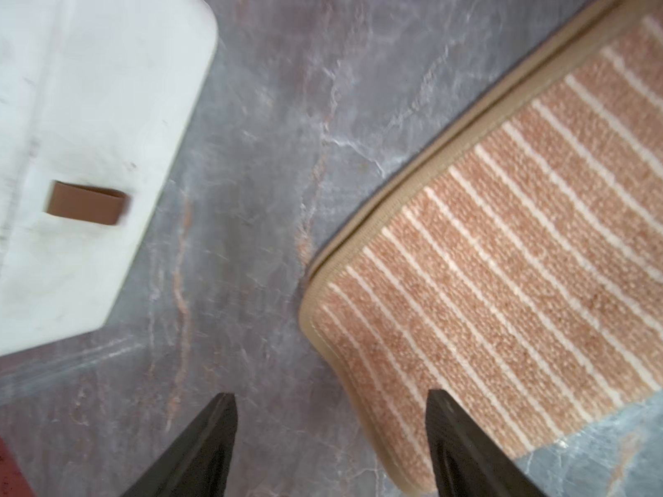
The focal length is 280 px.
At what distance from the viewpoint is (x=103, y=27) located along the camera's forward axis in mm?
138

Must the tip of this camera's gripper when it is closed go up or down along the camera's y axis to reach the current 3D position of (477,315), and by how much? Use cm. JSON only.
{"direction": "up", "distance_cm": 1.9}

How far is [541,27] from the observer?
0.397 ft

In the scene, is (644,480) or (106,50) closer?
(644,480)

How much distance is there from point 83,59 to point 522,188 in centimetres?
22.1

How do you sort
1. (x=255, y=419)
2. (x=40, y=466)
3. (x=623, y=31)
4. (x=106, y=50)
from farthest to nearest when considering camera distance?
(x=40, y=466) → (x=255, y=419) → (x=106, y=50) → (x=623, y=31)

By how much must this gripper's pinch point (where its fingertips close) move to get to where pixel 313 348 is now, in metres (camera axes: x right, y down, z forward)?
(-0.011, 0.007, 0.074)

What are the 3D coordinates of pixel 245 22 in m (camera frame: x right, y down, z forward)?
(-0.056, -0.137, 0.179)

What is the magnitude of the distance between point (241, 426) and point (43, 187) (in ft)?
0.593

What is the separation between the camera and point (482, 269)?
13.4 centimetres

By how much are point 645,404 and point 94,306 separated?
13.43 inches

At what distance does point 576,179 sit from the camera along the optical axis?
0.119m

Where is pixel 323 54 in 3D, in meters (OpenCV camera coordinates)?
(-0.004, -0.105, 0.160)

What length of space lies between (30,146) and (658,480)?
31.7 centimetres

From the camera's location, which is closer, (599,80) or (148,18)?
(599,80)

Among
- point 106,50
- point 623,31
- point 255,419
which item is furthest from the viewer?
point 255,419

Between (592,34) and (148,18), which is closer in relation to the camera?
(592,34)

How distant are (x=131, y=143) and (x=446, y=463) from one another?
224 millimetres

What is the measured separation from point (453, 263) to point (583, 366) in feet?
0.215

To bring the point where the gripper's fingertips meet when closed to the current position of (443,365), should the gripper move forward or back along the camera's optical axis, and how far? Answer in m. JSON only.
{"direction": "forward", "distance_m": 0.046}

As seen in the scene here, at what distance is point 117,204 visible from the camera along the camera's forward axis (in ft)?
0.604

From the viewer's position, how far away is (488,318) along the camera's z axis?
0.133 meters

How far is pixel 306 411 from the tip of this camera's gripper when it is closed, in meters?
0.091

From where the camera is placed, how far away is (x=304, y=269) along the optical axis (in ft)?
0.557

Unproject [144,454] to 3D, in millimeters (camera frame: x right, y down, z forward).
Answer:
(-156, 161, 233)

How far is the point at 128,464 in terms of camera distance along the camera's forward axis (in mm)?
242

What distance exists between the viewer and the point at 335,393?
166 millimetres
